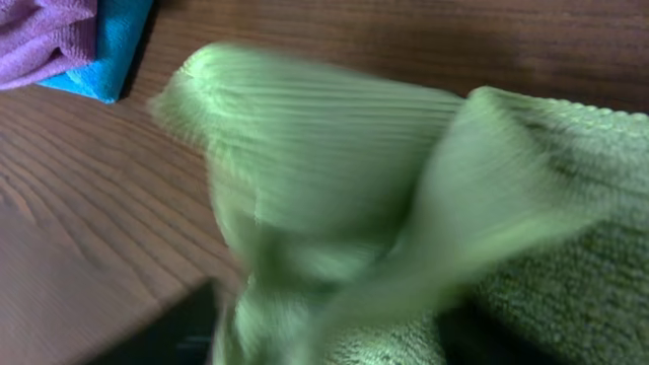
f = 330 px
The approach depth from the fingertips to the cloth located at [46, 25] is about 12 cm.
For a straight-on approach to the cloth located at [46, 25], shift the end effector 15 cm left and 7 cm up.
